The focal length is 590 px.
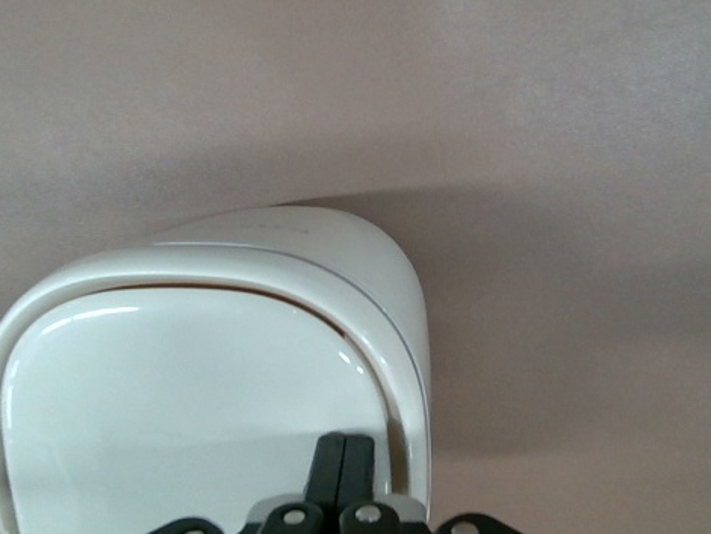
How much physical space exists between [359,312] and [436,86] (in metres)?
0.154

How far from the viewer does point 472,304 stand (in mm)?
289

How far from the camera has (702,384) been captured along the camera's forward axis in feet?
0.922

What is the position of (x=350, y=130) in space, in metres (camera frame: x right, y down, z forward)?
(-0.002, -0.065, 0.278)

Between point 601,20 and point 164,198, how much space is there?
0.736 ft

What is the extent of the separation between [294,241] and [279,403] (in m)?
0.055

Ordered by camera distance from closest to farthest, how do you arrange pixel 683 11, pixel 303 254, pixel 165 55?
pixel 303 254, pixel 683 11, pixel 165 55

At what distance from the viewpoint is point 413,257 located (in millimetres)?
288

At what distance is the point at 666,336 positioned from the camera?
0.278 metres

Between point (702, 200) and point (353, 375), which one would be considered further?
point (702, 200)

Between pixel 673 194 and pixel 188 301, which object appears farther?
pixel 673 194

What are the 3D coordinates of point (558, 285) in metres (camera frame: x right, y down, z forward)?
(0.100, 0.009, 0.280)

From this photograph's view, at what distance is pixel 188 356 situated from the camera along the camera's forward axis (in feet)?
0.500

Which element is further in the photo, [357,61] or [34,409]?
[357,61]

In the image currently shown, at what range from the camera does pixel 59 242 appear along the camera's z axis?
0.313 m

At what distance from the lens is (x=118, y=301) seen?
5.95 inches

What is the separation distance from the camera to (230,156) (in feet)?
0.948

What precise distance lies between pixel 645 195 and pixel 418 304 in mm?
119

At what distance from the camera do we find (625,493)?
30.1 cm

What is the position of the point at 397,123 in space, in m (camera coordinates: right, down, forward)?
(0.020, -0.068, 0.274)

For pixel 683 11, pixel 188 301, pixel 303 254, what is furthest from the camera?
pixel 683 11

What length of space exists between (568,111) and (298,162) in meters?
0.129

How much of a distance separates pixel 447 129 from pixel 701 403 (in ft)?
0.614
